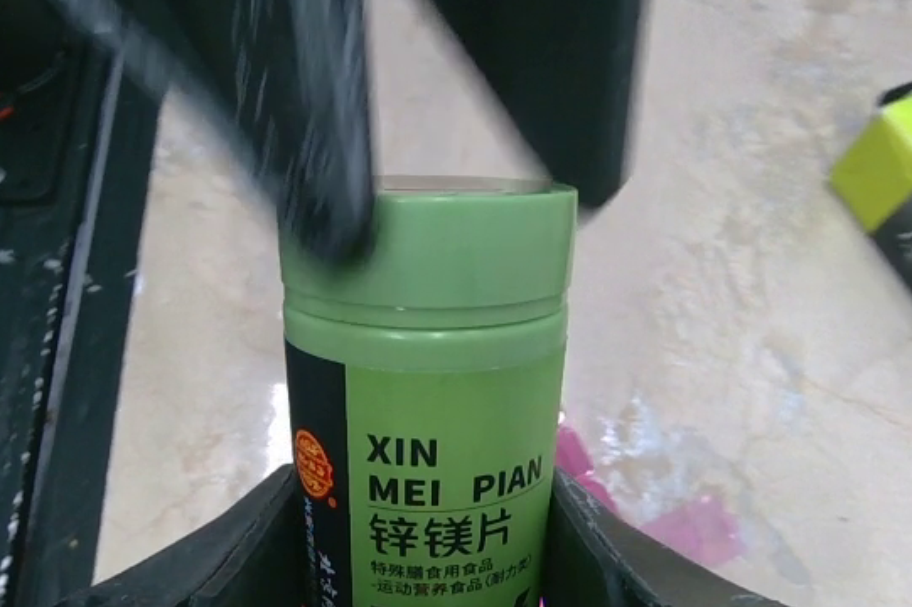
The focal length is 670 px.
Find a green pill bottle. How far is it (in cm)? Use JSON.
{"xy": [427, 349], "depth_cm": 9.5}
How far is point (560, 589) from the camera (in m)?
0.121
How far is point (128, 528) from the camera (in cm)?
32.1
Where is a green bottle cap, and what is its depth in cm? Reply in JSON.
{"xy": [472, 252], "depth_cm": 9.1}
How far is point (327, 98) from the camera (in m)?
0.077
